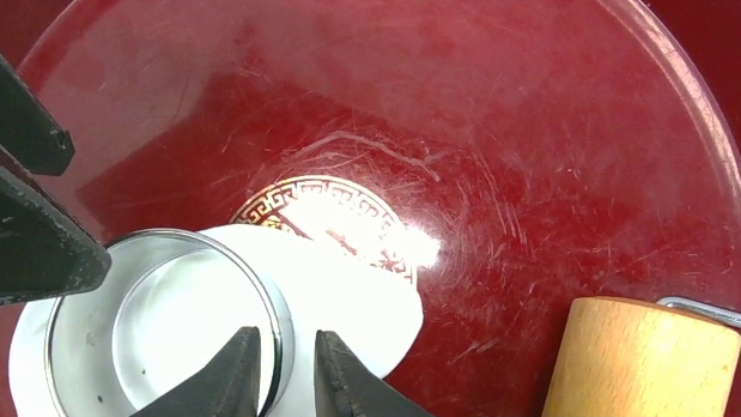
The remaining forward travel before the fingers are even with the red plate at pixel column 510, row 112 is 7.4 cm.
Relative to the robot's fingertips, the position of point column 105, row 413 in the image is lower.
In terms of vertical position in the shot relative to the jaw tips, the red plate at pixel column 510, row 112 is further up.
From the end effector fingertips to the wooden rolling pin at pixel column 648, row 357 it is 9.4 cm.
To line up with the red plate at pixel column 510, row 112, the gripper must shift right.
